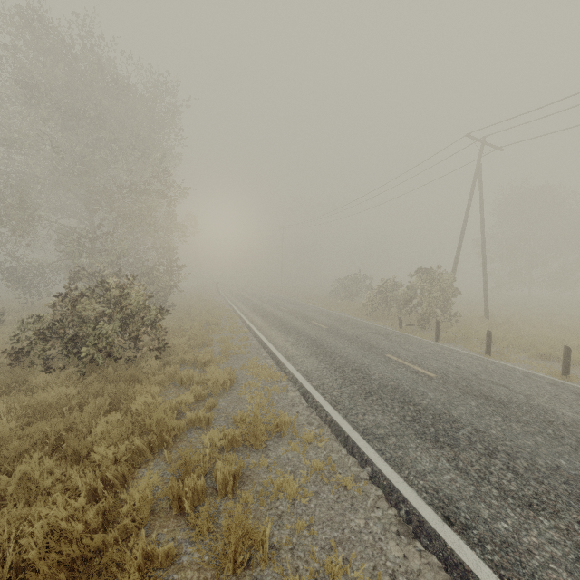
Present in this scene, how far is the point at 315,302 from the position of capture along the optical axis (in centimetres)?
3111

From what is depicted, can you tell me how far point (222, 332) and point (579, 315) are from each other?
2638 cm

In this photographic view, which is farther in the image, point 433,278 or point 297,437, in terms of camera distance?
point 433,278

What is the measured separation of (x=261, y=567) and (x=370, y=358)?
7528mm

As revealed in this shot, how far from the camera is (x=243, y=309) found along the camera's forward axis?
2322cm

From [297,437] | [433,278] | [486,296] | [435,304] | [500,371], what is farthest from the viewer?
[486,296]

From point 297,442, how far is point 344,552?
2.17 metres

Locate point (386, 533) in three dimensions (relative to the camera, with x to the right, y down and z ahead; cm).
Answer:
(117, 295, 352)

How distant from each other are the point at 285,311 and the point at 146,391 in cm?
1491

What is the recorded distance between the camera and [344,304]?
2683 centimetres

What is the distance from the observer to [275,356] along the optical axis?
1052cm

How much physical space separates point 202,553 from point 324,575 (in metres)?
1.30

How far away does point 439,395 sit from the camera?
695 cm

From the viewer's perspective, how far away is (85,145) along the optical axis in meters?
17.0

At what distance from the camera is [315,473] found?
4.58 m

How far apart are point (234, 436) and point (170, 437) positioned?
1154 millimetres

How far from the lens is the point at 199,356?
9594mm

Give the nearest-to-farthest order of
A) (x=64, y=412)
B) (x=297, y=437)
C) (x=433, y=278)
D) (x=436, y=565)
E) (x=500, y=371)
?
(x=436, y=565) → (x=297, y=437) → (x=64, y=412) → (x=500, y=371) → (x=433, y=278)

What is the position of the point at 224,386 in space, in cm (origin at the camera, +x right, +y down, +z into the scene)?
(-174, 255, 766)

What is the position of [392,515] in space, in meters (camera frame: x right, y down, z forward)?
(1.34, 2.93, 3.78)

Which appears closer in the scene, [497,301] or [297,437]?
[297,437]

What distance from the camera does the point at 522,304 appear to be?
1127 inches

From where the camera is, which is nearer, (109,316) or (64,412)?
(64,412)
